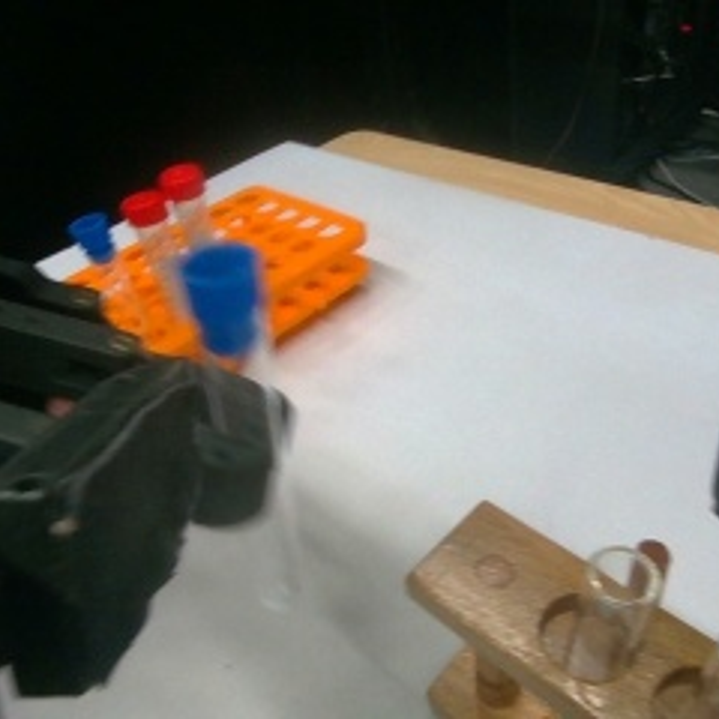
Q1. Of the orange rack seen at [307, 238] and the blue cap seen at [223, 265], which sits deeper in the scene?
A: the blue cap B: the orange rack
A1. B: the orange rack

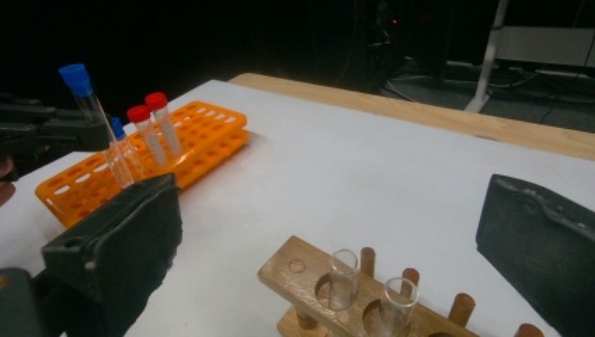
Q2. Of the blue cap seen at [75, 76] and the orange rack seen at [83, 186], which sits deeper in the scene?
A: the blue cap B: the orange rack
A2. B: the orange rack

